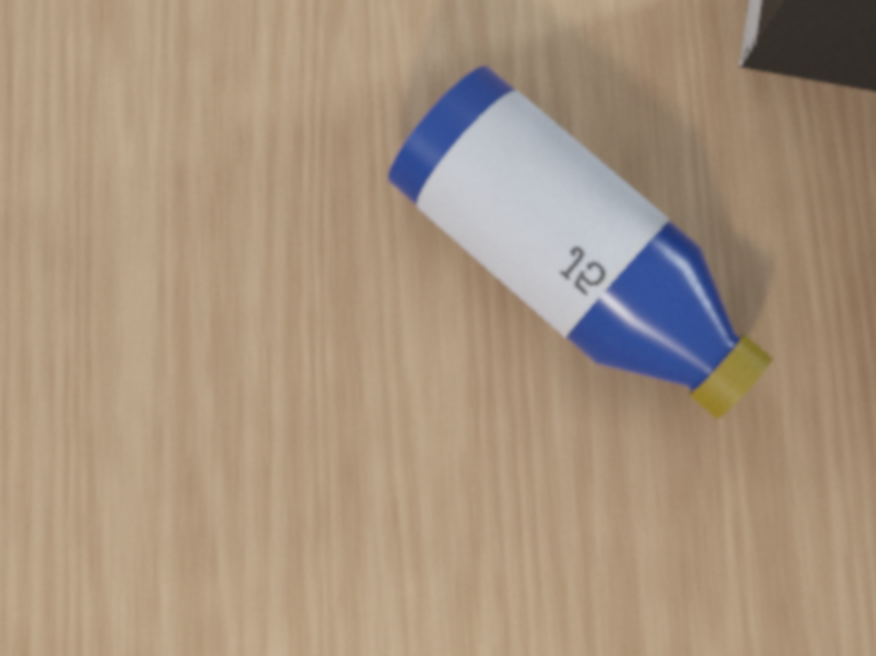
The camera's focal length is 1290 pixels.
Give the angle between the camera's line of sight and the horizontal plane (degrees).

79°

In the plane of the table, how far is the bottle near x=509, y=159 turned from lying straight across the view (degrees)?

42°

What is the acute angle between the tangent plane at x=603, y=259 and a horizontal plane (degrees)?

12°

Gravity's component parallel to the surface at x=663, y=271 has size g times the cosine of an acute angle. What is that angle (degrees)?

79°

